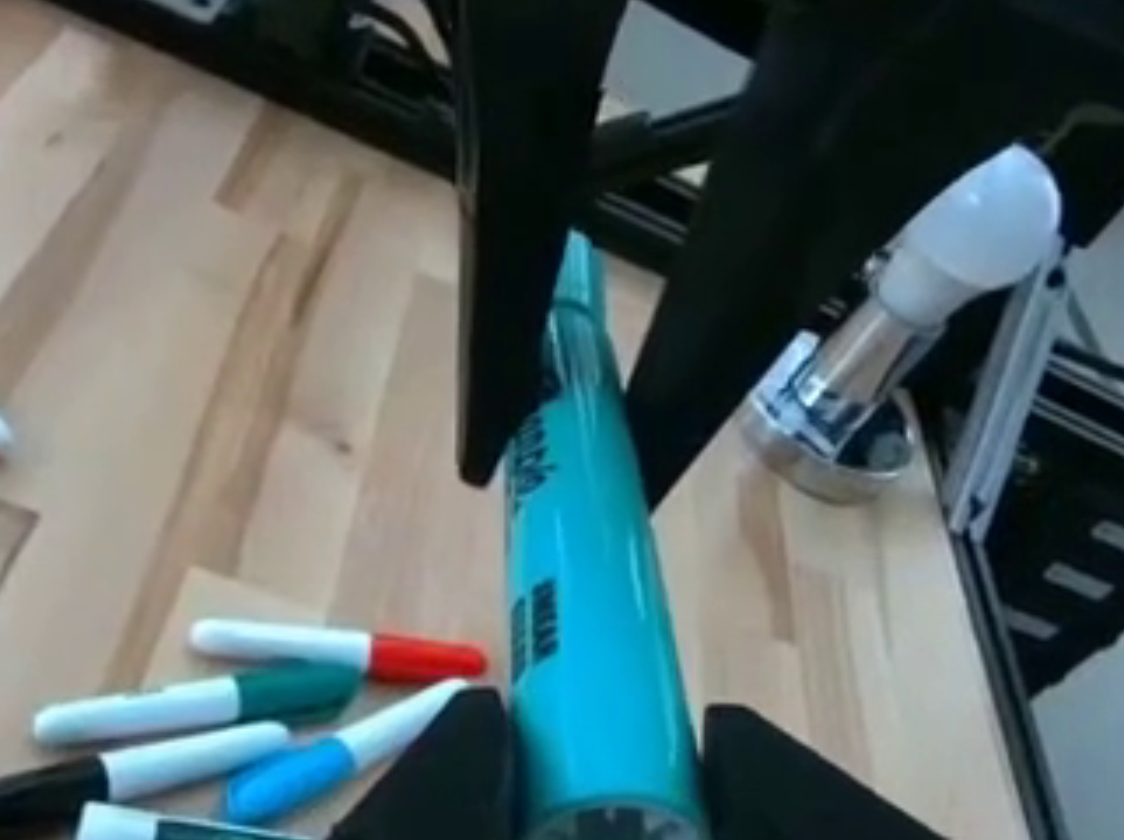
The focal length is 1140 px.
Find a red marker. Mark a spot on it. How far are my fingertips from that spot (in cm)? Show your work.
Where the fingertips would meet: at (623, 751), depth: about 11.0 cm
Red marker: at (393, 659), depth: about 33.6 cm
Forward = object depth - fingertip depth = 33.6 - 11.0 = 22.6 cm
Right of the fingertips: about -4.7 cm
Down from the fingertips: about 1.2 cm
Distance = sqrt(forward^2 + right^2 + down^2) = sqrt(22.6^2 + (-4.7)^2 + 1.2^2) = 23.1 cm
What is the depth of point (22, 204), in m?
0.406
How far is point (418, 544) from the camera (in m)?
0.383
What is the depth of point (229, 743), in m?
0.295
